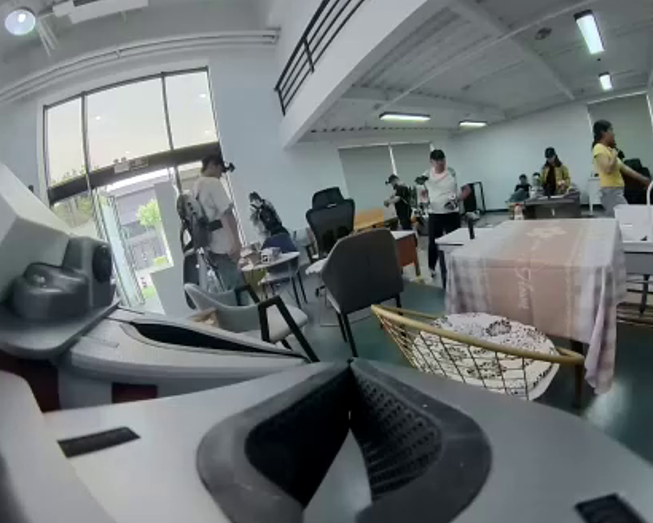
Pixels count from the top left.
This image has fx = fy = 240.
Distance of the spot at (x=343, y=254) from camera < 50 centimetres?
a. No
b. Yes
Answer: a
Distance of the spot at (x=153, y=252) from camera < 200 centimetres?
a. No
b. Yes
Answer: a
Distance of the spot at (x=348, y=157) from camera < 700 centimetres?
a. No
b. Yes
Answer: b
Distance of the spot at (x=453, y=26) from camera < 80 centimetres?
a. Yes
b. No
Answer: b
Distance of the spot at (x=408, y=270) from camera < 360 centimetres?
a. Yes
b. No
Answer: a
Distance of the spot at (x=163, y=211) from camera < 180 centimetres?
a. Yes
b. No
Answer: b
